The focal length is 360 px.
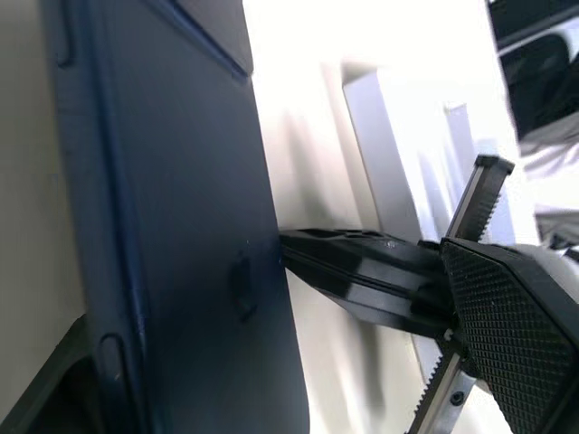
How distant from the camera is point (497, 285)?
2.84 inches

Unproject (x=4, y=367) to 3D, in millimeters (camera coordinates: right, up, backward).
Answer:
(-59, -31, -72)

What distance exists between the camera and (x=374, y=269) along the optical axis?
12.0 centimetres

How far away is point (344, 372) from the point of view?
150 millimetres

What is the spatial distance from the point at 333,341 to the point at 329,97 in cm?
11.8

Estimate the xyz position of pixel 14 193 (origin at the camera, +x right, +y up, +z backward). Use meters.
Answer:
(-0.062, 0.006, -0.078)

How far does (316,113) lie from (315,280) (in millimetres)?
86

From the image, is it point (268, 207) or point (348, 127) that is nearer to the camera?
point (268, 207)

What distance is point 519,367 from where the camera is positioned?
0.213 ft

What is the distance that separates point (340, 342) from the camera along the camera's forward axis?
0.15 metres

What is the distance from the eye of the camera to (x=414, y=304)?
5.11 inches

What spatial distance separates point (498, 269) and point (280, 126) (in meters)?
0.10

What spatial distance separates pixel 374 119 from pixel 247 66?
0.299 feet

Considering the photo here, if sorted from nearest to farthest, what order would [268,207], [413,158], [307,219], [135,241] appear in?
[135,241] < [268,207] < [307,219] < [413,158]

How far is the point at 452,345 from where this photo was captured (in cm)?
13.6

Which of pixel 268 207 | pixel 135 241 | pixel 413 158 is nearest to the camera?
pixel 135 241

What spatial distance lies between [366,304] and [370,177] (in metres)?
0.09

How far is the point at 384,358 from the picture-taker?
174 mm

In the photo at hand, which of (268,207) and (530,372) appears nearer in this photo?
(530,372)

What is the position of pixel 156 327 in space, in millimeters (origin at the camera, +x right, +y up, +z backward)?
(-23, -19, -60)

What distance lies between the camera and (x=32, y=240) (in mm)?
79

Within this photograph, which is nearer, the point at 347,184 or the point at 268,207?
the point at 268,207

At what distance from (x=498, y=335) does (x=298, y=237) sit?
6.9 cm
